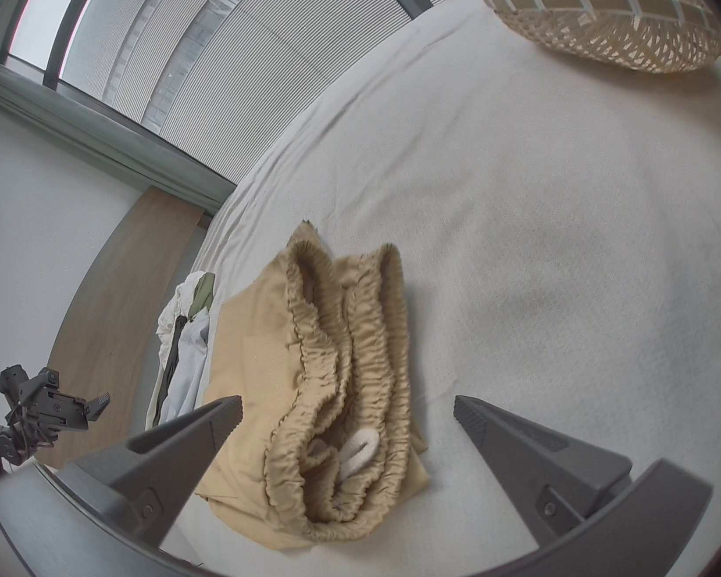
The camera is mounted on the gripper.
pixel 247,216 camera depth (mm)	533
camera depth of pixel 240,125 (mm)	943
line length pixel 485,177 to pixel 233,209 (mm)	896
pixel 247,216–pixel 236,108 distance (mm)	870
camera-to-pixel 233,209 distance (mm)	773
